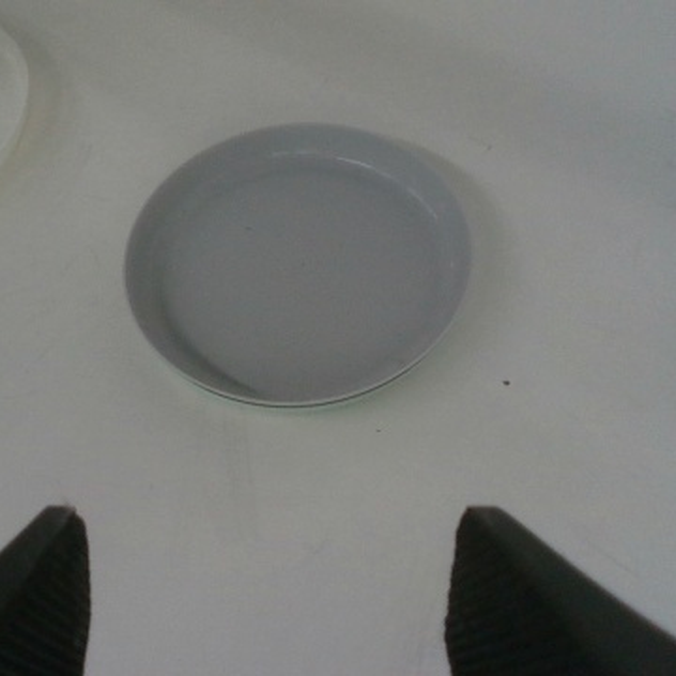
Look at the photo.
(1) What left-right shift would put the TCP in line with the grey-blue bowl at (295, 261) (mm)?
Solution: 31 to the right
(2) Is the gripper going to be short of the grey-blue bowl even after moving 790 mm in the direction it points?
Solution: no
